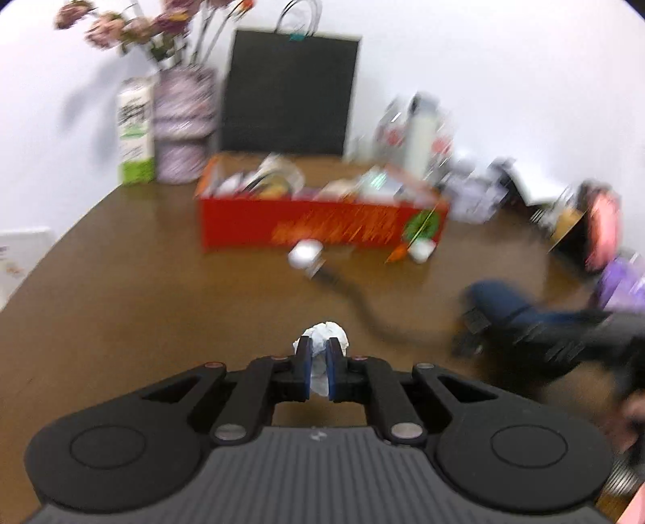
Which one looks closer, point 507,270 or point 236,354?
point 236,354

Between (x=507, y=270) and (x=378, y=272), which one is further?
(x=507, y=270)

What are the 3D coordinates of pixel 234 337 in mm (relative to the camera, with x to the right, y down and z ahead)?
(-69, 54, 231)

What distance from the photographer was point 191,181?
554 mm

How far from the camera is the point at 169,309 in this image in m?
0.246

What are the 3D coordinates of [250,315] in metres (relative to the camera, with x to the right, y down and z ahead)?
(-0.060, 0.039, 0.255)

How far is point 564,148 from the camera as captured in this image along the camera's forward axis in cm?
72.9

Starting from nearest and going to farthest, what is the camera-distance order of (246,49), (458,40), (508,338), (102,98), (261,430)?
(261,430) < (508,338) < (246,49) < (102,98) < (458,40)

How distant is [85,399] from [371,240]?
350 millimetres

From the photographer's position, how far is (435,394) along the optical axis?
0.244 feet

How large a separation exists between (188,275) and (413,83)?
661mm

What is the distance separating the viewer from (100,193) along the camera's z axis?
0.608 meters

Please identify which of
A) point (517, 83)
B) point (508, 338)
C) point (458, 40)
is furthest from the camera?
point (517, 83)

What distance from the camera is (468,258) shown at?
40.8 cm

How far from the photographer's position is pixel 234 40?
425 millimetres

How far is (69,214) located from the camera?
0.612 meters

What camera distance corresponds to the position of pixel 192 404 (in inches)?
2.65

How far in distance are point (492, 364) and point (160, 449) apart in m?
0.268

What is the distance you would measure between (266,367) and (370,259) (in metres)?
0.282

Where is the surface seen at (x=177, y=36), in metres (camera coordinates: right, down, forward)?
(-0.243, -0.402, 0.354)

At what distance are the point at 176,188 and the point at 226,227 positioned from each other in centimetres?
28.1

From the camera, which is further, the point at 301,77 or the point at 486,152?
the point at 486,152

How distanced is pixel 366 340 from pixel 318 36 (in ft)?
1.786
